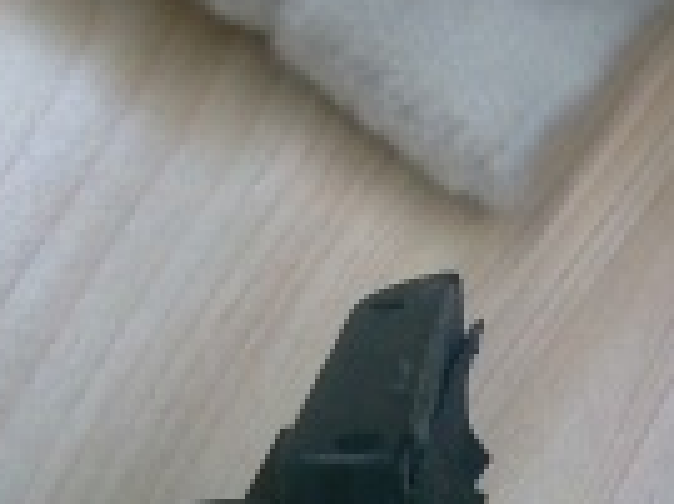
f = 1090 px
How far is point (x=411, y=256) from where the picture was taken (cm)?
Around 20.2 centimeters
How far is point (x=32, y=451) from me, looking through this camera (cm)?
Around 18.6 centimeters
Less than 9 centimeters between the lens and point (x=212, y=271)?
No
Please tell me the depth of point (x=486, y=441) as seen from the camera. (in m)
Around 0.190 meters
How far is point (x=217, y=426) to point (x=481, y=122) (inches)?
Around 2.8 inches
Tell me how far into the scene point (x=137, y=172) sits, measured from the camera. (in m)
Around 0.205 meters
